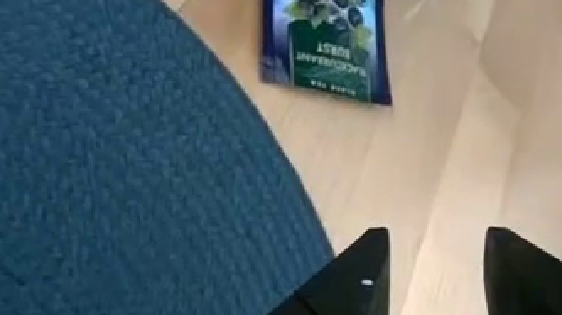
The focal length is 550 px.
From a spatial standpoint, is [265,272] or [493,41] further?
[493,41]

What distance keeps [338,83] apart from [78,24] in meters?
0.100

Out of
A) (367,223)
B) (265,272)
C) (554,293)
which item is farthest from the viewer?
(367,223)

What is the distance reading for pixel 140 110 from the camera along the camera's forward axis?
179 millimetres

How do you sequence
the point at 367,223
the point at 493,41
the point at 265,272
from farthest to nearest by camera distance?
the point at 493,41 → the point at 367,223 → the point at 265,272

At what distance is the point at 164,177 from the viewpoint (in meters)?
0.179

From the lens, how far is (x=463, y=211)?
26.5 centimetres

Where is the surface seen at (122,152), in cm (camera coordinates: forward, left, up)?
(17.3, 4.6, 0.2)

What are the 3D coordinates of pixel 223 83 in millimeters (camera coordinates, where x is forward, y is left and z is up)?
(197, 19, 26)

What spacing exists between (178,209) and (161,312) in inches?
1.23

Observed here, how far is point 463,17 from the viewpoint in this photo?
29.5 centimetres

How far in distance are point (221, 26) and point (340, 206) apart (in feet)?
0.270

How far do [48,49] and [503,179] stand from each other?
23.0 centimetres

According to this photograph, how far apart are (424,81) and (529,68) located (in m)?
0.109

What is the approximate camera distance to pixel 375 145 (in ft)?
0.778

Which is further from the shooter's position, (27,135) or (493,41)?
(493,41)

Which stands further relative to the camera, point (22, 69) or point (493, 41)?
point (493, 41)

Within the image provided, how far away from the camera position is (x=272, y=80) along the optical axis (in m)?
0.210

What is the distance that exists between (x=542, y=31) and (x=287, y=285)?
266 millimetres

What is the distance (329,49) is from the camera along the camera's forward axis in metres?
0.229

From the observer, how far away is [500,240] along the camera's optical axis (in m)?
0.092

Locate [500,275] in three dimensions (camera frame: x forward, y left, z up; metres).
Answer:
(0.083, -0.035, -0.019)

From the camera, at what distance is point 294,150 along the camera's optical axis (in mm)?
211
